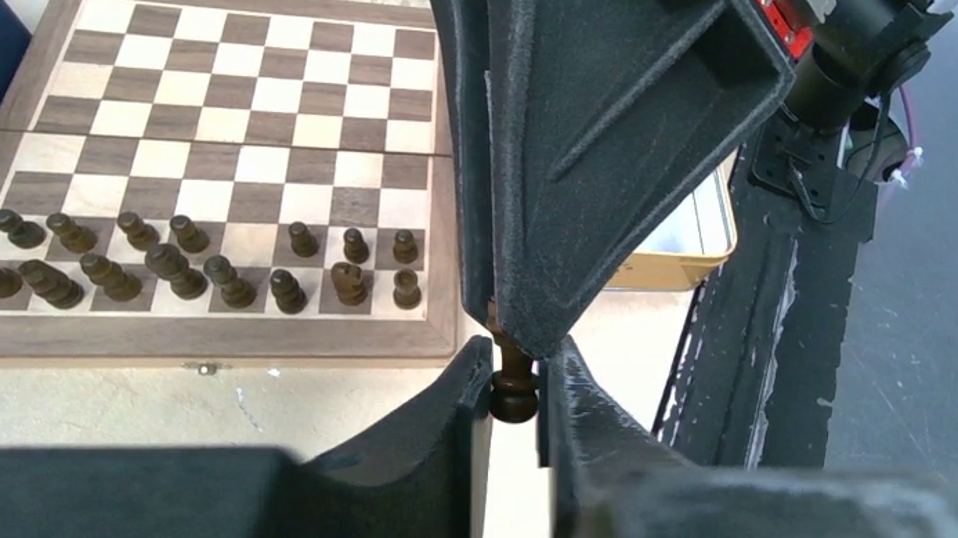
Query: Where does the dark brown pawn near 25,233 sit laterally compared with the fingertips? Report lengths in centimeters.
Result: 29.3 cm to the left.
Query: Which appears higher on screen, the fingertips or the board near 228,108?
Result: The board near 228,108.
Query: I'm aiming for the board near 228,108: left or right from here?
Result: Left.
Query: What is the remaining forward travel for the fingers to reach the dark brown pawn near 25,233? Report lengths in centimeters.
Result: 15.0 cm.
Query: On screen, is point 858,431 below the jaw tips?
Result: Yep.
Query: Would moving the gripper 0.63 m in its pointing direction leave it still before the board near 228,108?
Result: Nope.
